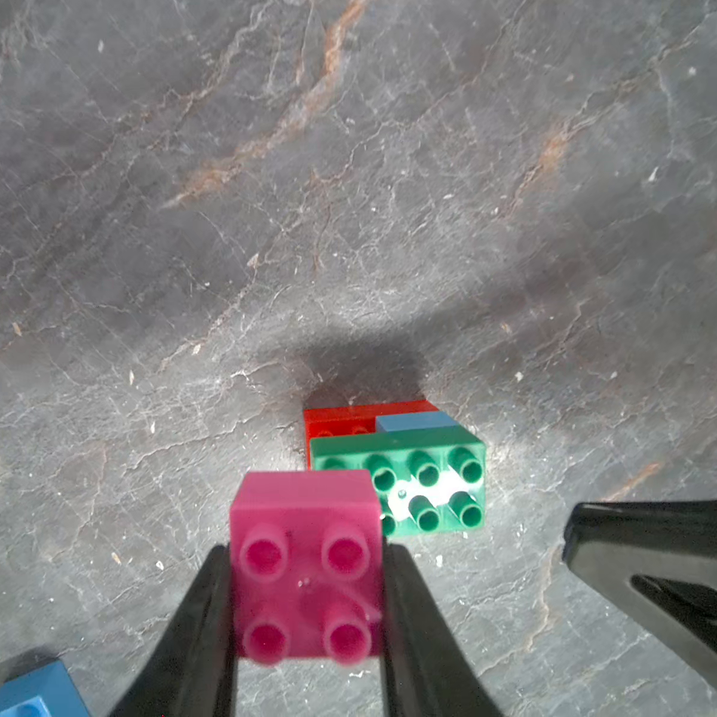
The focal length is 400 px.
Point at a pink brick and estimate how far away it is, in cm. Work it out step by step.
Position in the image: (304, 516)
Edge pixels: (232, 569), (381, 566)
Size in the image = sqrt((381 - 232)^2 + (569 - 566)^2) = 149 px
Physical size ≈ 2.8 cm
Distance from the camera = focal length * physical size / size in the image = 400 * 2.8 / 149 = 7.5 cm
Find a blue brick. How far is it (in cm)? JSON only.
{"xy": [57, 693], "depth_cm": 12.6}
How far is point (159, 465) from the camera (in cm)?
12.2
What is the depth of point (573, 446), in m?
0.121
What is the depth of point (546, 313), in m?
0.115
